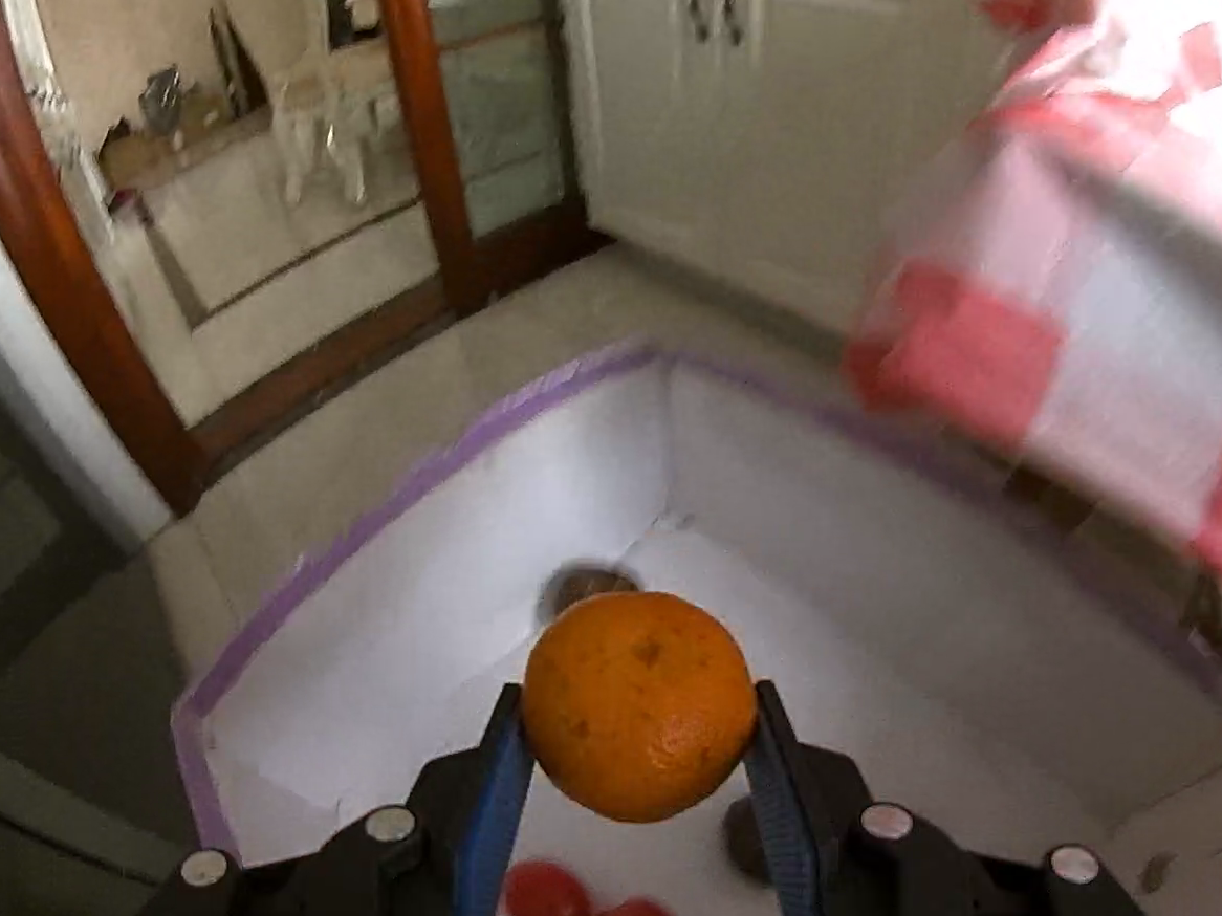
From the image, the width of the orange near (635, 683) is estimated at 4.1 cm.
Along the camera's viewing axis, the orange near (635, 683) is 10.5 cm out.
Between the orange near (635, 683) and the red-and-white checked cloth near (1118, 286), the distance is 16.2 cm.
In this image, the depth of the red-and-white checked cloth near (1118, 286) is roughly 13.0 cm.
